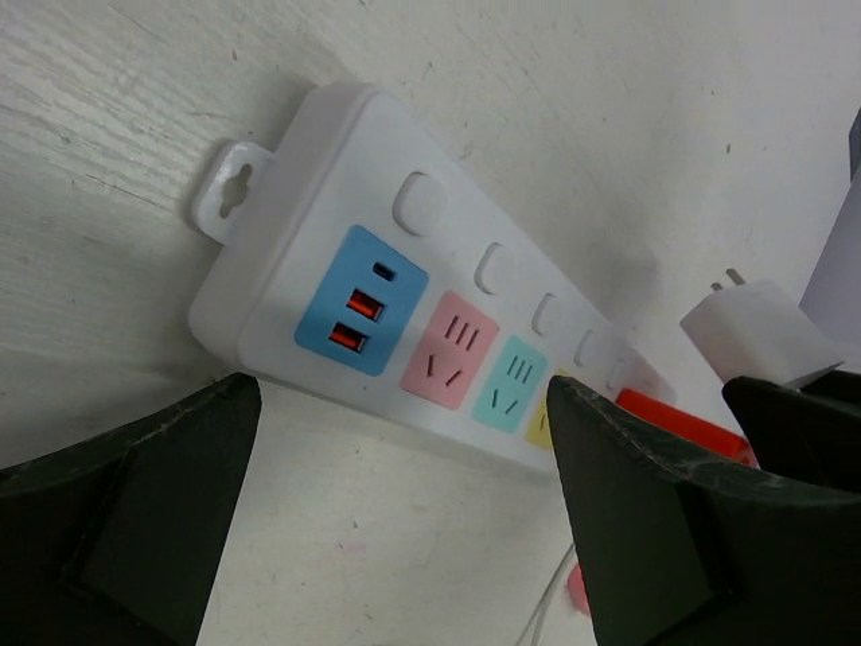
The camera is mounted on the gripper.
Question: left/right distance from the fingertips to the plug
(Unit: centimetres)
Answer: 16.6 centimetres to the right

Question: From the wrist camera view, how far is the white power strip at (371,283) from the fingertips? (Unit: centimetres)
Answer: Approx. 3.1 centimetres

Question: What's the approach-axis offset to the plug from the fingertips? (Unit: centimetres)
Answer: Approx. 8.3 centimetres

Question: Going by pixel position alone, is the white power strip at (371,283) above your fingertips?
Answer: Yes

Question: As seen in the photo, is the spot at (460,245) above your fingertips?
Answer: Yes

